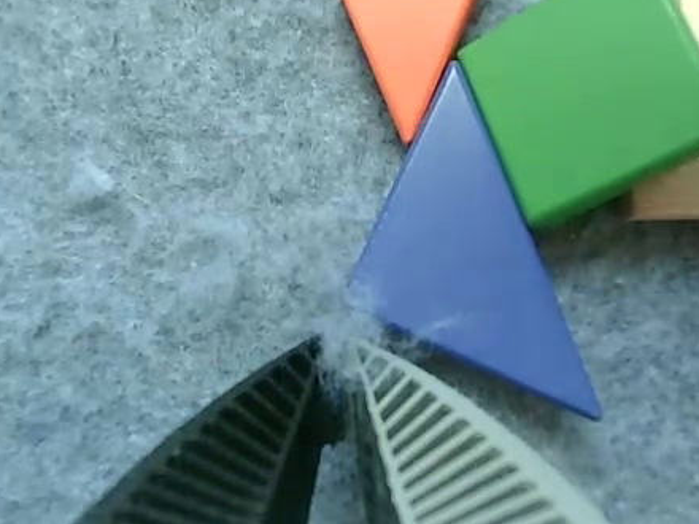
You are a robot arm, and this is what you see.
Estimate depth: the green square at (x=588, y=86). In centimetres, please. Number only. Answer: 11.4
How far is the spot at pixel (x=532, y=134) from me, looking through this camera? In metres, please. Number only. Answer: 0.118
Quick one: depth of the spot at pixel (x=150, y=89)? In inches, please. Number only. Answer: 5.4
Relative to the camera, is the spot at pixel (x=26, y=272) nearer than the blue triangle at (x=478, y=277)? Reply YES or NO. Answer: NO
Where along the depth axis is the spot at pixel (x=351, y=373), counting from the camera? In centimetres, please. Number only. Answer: 12.3
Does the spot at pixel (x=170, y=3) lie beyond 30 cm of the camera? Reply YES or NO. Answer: NO
